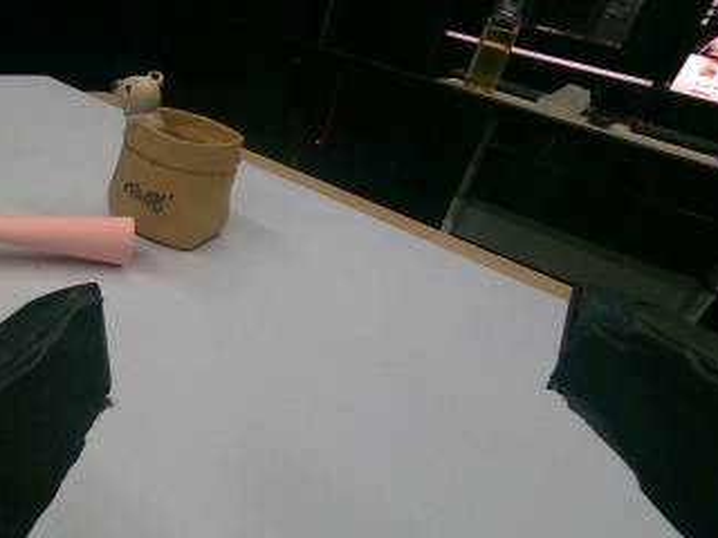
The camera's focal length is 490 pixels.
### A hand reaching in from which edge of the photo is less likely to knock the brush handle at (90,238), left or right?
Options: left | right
right

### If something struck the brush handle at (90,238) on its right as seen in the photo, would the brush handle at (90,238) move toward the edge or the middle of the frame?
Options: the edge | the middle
the edge

